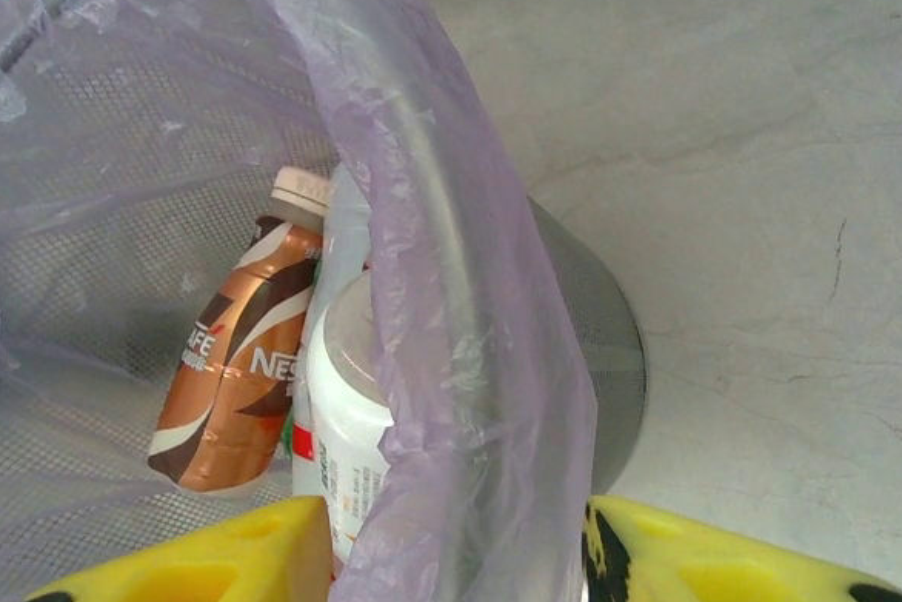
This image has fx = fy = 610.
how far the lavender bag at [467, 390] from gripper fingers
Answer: 2.4 cm.
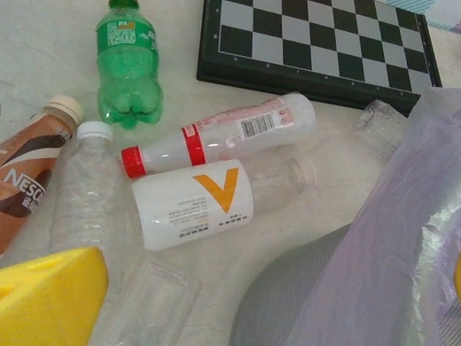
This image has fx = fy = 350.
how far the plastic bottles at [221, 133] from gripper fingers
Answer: 26.6 cm.
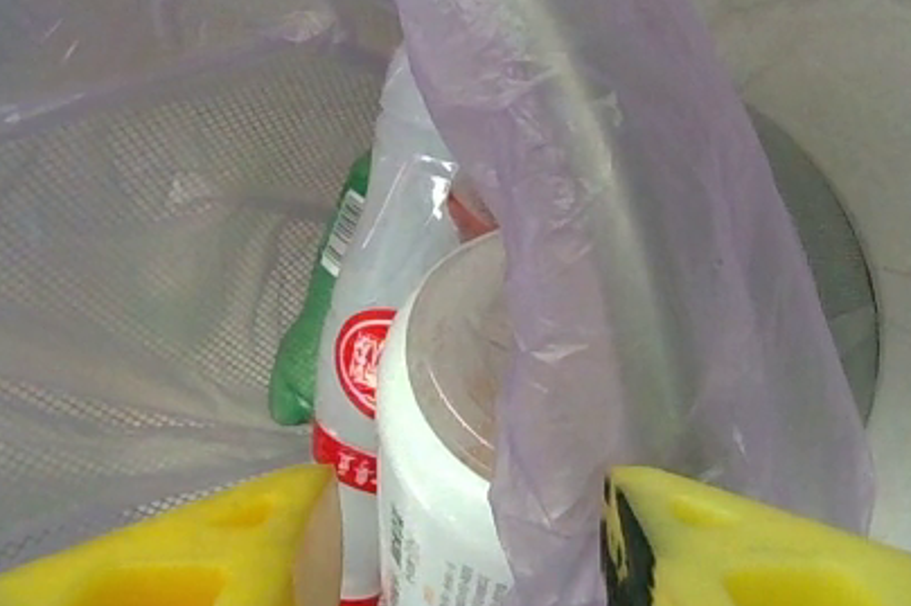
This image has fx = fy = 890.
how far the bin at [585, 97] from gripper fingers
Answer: 4.6 cm.
